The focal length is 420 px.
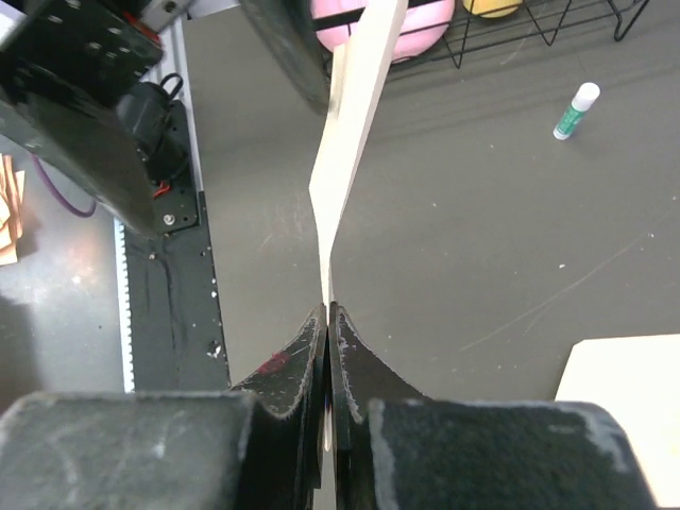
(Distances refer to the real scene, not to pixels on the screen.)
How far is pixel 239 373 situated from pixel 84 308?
0.225 m

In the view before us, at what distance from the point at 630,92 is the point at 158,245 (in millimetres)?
631

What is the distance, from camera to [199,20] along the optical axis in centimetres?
64.2

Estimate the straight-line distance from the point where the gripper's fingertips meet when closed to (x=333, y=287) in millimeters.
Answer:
350

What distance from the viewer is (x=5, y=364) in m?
0.520

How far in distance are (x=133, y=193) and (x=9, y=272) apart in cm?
52.7

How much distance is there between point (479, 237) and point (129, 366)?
1.469 ft

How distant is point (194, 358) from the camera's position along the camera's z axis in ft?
1.616

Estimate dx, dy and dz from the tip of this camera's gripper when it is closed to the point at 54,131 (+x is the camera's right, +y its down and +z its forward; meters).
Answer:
(-0.105, -0.069, 0.009)

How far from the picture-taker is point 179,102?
0.593m

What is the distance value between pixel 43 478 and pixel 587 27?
2.321 ft

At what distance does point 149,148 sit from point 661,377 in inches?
23.74

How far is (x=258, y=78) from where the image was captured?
23.51 inches

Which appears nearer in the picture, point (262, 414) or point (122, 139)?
point (262, 414)

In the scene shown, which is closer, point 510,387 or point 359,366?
point 359,366

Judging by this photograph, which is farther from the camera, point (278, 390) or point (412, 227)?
point (412, 227)

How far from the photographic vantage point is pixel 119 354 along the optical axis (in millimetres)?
505

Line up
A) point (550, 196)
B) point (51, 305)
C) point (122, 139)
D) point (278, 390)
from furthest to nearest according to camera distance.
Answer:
point (51, 305) → point (550, 196) → point (122, 139) → point (278, 390)

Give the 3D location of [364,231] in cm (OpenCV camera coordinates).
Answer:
(3.1, -3.4, 51.3)

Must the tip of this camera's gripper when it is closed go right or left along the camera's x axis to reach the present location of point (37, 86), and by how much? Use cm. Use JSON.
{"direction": "left", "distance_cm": 11.5}

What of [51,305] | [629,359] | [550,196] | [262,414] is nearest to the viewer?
[262,414]

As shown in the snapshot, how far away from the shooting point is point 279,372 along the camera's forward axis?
0.092m

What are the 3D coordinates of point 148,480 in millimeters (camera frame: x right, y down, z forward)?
(-14, 16, 29)

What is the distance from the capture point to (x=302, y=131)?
0.563m

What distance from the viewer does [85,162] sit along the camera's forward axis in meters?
0.162

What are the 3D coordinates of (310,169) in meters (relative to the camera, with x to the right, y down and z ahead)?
(-0.038, -0.116, 0.545)

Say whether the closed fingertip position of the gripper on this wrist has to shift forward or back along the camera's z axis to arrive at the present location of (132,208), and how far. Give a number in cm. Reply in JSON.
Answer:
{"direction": "forward", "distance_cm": 2.1}
